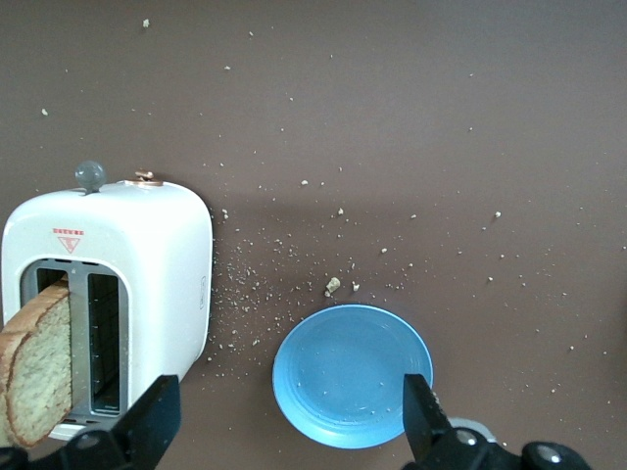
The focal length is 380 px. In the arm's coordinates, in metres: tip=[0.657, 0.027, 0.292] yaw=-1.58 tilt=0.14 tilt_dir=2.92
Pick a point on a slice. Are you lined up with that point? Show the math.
Slice: pixel (35, 366)
Going straight down, the gripper lands at: (315, 234)
Error right in the image ≈ -0.200 m
Error up in the image ≈ -0.051 m
Image right, in the arm's axes = (cos(yaw), sin(yaw)) = (cos(-1.58), sin(-1.58)) = (-0.009, -1.000)
Image up, in the arm's axes = (-sin(yaw), cos(yaw)) = (1.000, -0.009)
Move = error right · image right + error up · image up = -0.200 · (-0.009, -1.000) + (-0.051) · (1.000, -0.009) = (-0.049, 0.200) m
Goal = tip + move = (0.657, 0.027) + (-0.049, 0.200) = (0.608, 0.227) m
Distance to move = √((-0.049)² + 0.200²) = 0.206 m
Lined up (within 0.02 m)? 0.206 ≥ 0.02, so no
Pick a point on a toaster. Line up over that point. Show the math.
Toaster: pixel (129, 242)
Going straight down, the gripper lands at: (315, 234)
Error right in the image ≈ -0.137 m
Error up in the image ≈ 0.033 m (as if seen from straight overhead; perspective puts the point's pixel below the landing spot)
Image right, in the arm's axes = (cos(yaw), sin(yaw)) = (cos(-1.58), sin(-1.58)) = (-0.009, -1.000)
Image up, in the arm's axes = (-sin(yaw), cos(yaw)) = (1.000, -0.009)
Move = error right · image right + error up · image up = -0.137 · (-0.009, -1.000) + 0.033 · (1.000, -0.009) = (0.034, 0.137) m
Goal = tip + move = (0.657, 0.027) + (0.034, 0.137) = (0.691, 0.164) m
Distance to move = √(0.034² + 0.137²) = 0.141 m
Lined up before the move (within 0.02 m)? 0.141 ≥ 0.02, so no
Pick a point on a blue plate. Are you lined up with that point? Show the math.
Blue plate: pixel (343, 362)
Going straight down, the gripper lands at: (315, 234)
Error right in the image ≈ 0.033 m
Error up in the image ≈ -0.165 m
Image right, in the arm's axes = (cos(yaw), sin(yaw)) = (cos(-1.58), sin(-1.58)) = (-0.009, -1.000)
Image up, in the arm's axes = (-sin(yaw), cos(yaw)) = (1.000, -0.009)
Move = error right · image right + error up · image up = 0.033 · (-0.009, -1.000) + (-0.165) · (1.000, -0.009) = (-0.165, -0.032) m
Goal = tip + move = (0.657, 0.027) + (-0.165, -0.032) = (0.492, -0.005) m
Distance to move = √((-0.165)² + (-0.032)²) = 0.168 m
Lined up (within 0.02 m)? 0.168 ≥ 0.02, so no
